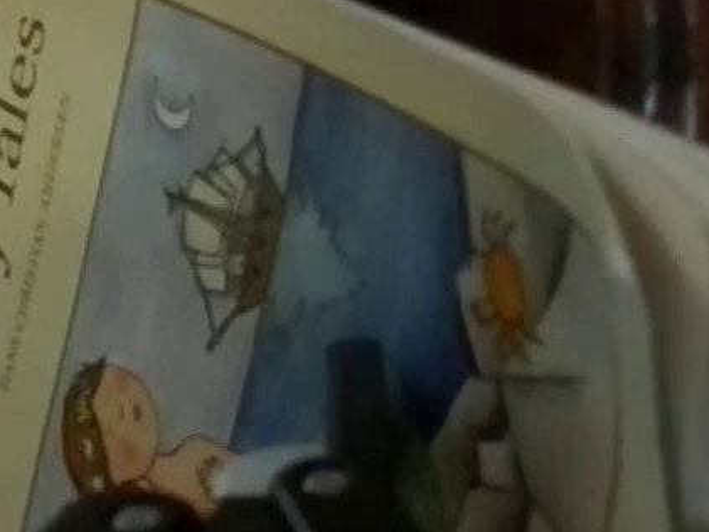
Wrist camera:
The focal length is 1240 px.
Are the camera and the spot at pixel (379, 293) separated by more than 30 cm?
No

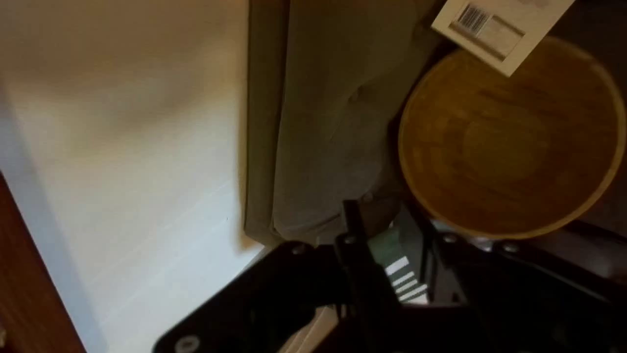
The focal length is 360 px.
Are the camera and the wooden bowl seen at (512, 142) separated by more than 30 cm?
Yes

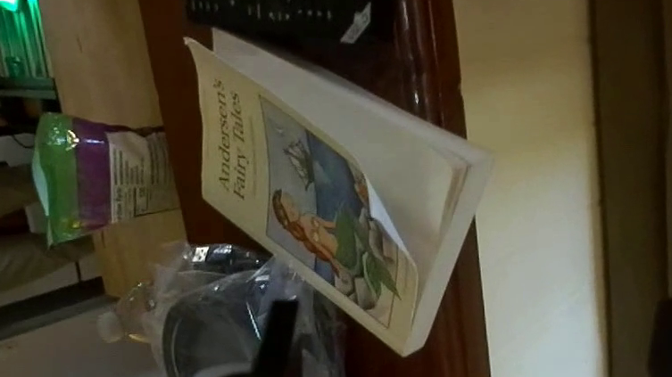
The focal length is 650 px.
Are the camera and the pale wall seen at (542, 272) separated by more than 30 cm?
Yes

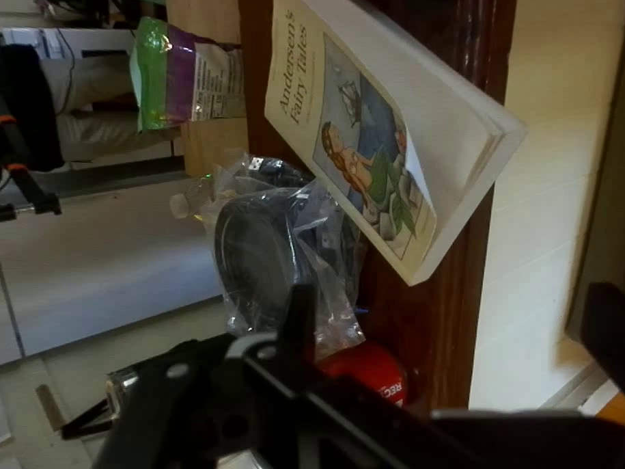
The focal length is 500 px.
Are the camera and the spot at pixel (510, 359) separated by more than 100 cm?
No

